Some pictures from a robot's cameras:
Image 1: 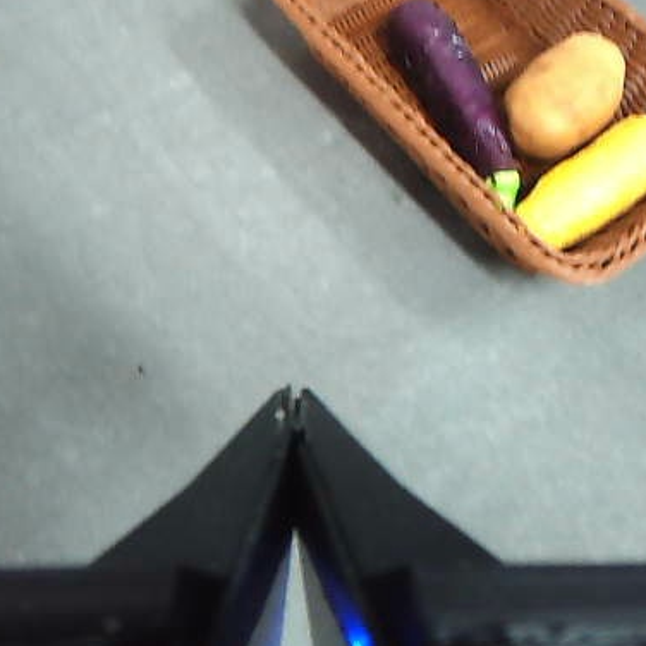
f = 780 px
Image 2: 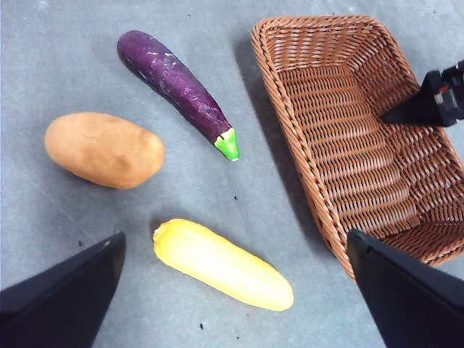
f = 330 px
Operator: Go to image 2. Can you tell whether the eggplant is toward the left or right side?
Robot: left
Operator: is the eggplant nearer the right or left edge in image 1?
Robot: right
